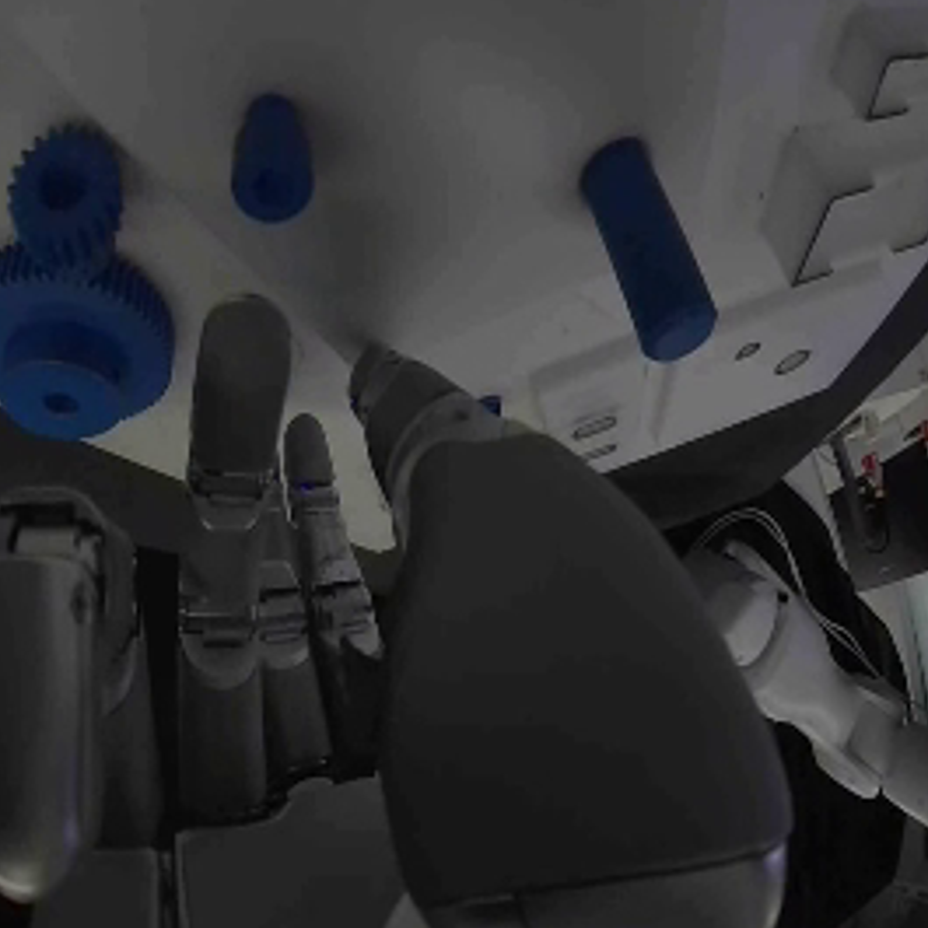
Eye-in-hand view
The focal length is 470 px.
Suppose a sound pulse were emitted from the camera. Which would it hit sooner, the larger blue gear at pixel (61, 334) or the short blue peg?
(A) the short blue peg (B) the larger blue gear
=> (A)
Which direction word would mislead someone about where the smaller gear at pixel (61, 190) is relative to the longer blue pin, left or right?
(A) left (B) right
=> (B)
Suppose a light puff of air blows the larger blue gear at pixel (61, 334) slightly toward the camera's right. Do the larger blue gear at pixel (61, 334) and the longer blue pin end up further apart or closer together?
(A) further apart (B) closer together
=> (B)
A person facing toward the camera: which side of the smaller gear at pixel (61, 190) is the short blue peg on for them, left or right?
(A) right (B) left
=> (B)
Moving from the short blue peg to the larger blue gear at pixel (61, 334), does the horizontal pixel coordinate increase?
(A) no (B) yes
=> (A)
